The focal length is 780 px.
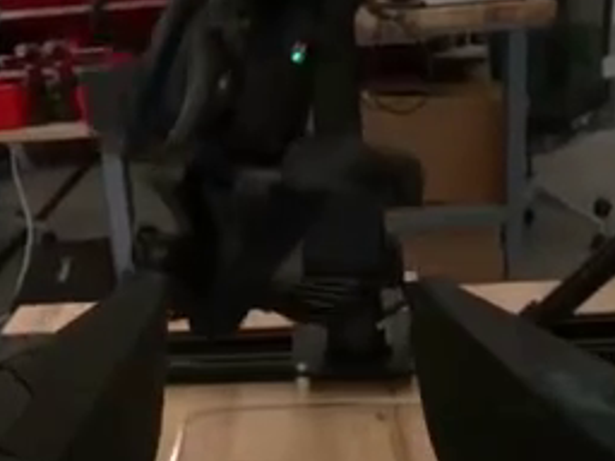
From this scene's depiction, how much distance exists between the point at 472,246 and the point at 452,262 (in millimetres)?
78

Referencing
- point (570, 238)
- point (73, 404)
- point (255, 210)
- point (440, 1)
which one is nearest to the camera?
point (73, 404)

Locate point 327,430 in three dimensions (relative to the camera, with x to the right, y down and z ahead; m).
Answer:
(0.015, 0.172, 0.686)

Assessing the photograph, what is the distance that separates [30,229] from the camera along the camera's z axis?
3240mm

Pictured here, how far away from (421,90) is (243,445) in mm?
1855

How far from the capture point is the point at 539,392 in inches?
3.00

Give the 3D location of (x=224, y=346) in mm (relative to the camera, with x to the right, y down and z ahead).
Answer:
(-87, 119, 805)

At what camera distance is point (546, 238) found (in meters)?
3.134

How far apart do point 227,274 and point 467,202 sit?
6.964 ft

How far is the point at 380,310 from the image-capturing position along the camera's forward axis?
0.753 m

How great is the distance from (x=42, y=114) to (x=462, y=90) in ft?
4.161

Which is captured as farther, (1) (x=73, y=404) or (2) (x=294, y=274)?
(2) (x=294, y=274)

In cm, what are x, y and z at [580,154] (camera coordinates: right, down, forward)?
(137.5, -39.1, 408.3)

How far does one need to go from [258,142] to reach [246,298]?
0.251 feet

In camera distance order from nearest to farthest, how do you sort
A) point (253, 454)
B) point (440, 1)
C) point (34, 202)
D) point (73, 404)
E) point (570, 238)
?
point (73, 404), point (253, 454), point (440, 1), point (570, 238), point (34, 202)

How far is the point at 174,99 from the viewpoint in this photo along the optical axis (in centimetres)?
32.5

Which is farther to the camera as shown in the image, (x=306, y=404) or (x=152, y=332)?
(x=306, y=404)

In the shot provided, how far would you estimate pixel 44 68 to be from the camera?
223.4cm

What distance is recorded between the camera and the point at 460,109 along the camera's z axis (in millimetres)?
2331

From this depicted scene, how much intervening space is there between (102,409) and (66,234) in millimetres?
3461

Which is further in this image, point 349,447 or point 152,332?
point 349,447

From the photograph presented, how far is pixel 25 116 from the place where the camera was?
2194 millimetres

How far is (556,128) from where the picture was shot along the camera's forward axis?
9.438 ft
